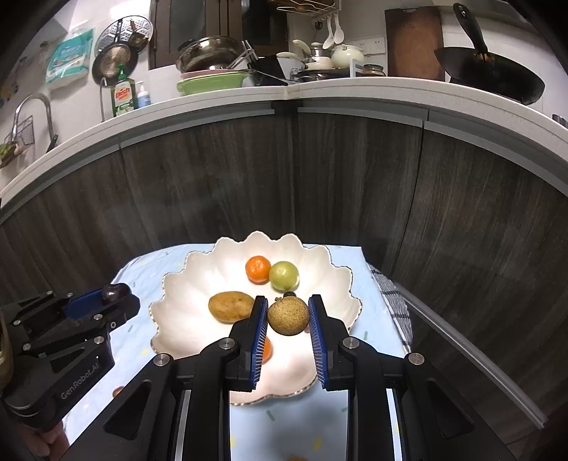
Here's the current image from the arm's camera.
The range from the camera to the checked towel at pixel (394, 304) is 32.3 cm.
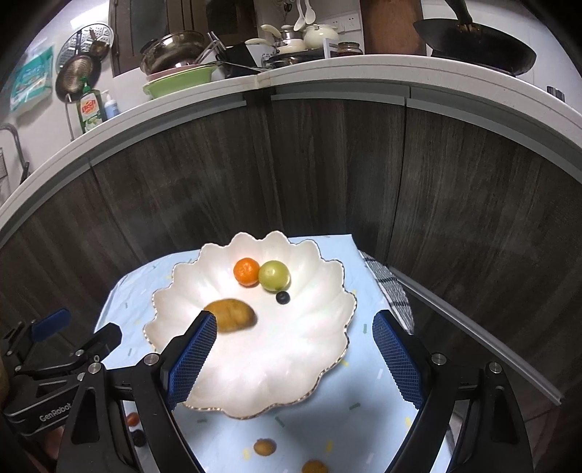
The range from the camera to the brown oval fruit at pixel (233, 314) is 29.3 cm.
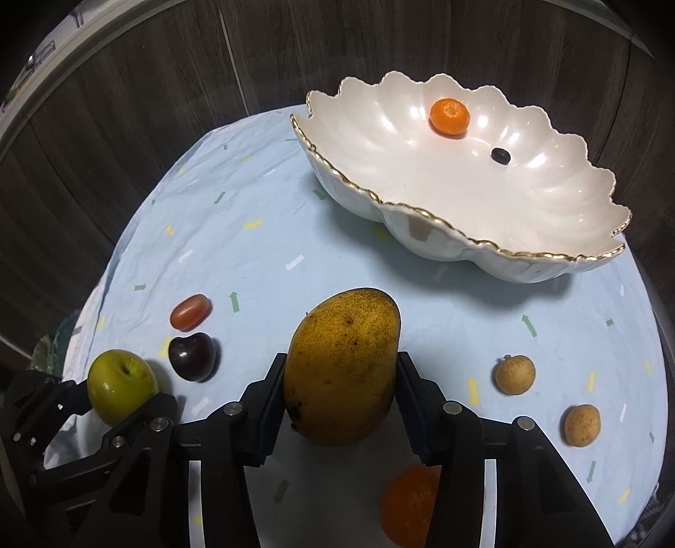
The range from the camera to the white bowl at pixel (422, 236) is 10.9 cm.
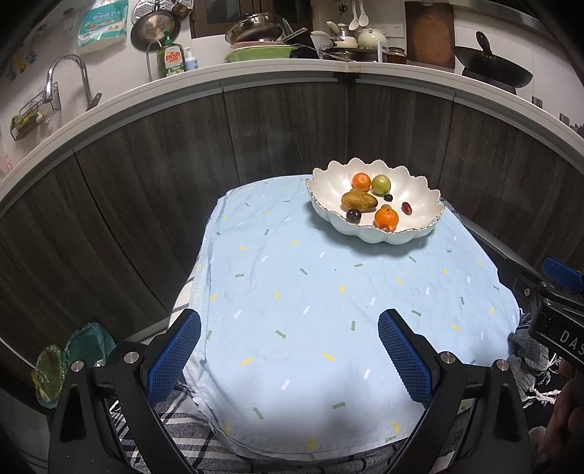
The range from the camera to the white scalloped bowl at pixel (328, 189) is 49.4 cm.
